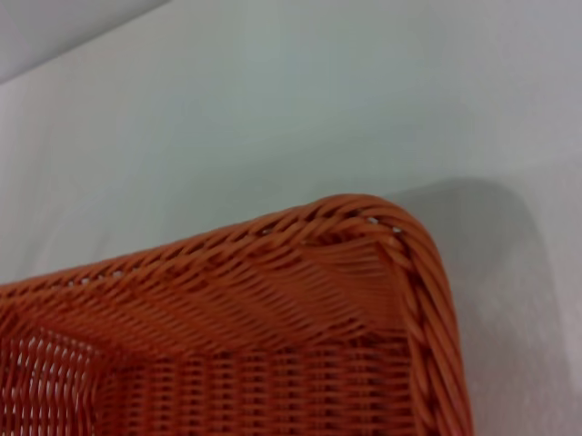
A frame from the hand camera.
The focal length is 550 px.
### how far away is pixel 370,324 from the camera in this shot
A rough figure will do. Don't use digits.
two hundred forty-three millimetres

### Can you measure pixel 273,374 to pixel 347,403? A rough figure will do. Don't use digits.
forty-two millimetres

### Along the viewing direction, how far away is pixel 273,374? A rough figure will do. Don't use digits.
two hundred sixty-eight millimetres

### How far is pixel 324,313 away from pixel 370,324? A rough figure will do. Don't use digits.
twenty-one millimetres

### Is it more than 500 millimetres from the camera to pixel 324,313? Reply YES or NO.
NO

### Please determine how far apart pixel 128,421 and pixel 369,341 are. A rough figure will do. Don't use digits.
one hundred fifty-two millimetres

